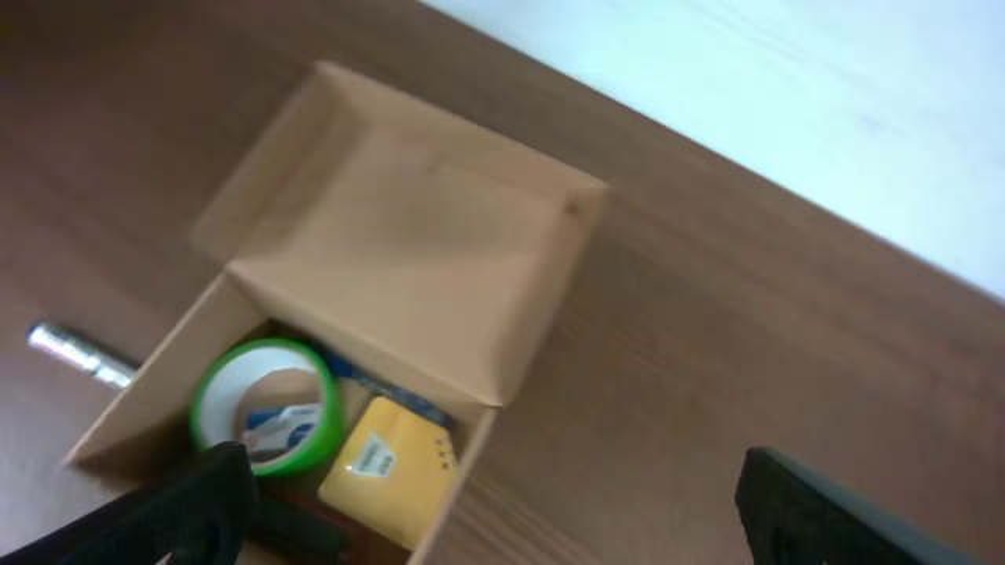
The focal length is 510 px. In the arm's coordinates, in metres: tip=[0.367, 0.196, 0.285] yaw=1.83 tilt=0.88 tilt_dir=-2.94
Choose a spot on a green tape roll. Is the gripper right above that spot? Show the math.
Green tape roll: pixel (267, 355)
Spot straight below the gripper: (469, 509)
Gap right in the image ≈ -0.144 m
Gap up in the image ≈ 0.095 m
Image right, in the arm's axes = (cos(yaw), sin(yaw)) = (cos(1.83), sin(1.83)) = (-0.256, 0.967)
Image up, in the arm's axes = (-sin(yaw), cos(yaw)) = (-0.967, -0.256)
Move = gap right × image right + gap up × image up = -0.144 × (-0.256, 0.967) + 0.095 × (-0.967, -0.256) = (-0.055, -0.164) m
Goal = tip + move = (0.367, 0.196) + (-0.055, -0.164) = (0.312, 0.032) m
Distance to move = √((-0.055)² + (-0.164)²) = 0.173 m
Lined up (within 0.02 m)? 0.173 ≥ 0.02, so no
